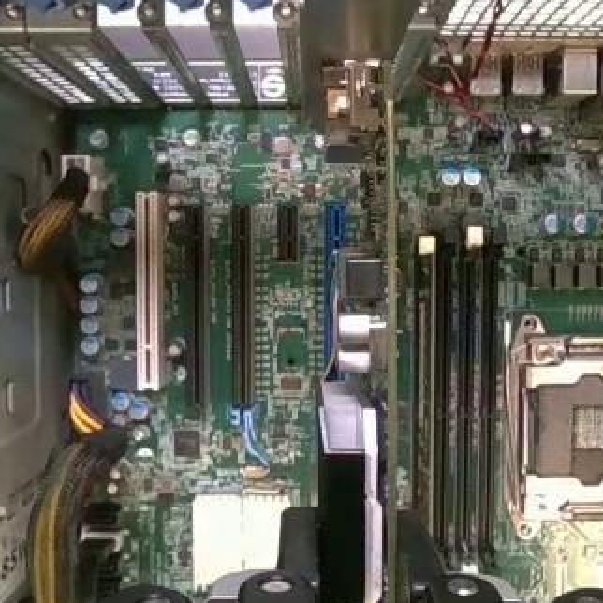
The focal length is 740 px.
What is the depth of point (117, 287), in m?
0.328
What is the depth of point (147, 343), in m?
0.322
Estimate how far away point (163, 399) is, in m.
0.333
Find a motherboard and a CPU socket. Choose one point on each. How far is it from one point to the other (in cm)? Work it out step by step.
Motherboard: pixel (575, 362), depth ≈ 32.8 cm
CPU socket: pixel (592, 399), depth ≈ 33.0 cm
Gap across the image ≈ 1.9 cm
Depth gap = 33.0 - 32.8 = 0.2 cm
Total distance = √(gap across the image² + depth gap²) = √(1.9² + 0.2²) = 1.9 cm
